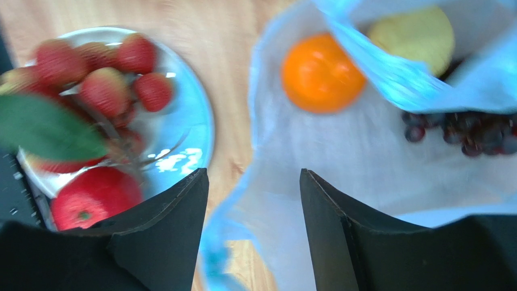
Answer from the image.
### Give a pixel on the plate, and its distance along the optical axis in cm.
(194,115), 28 centimeters

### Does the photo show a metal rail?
no

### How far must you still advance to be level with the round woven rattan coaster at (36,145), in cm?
round woven rattan coaster not found

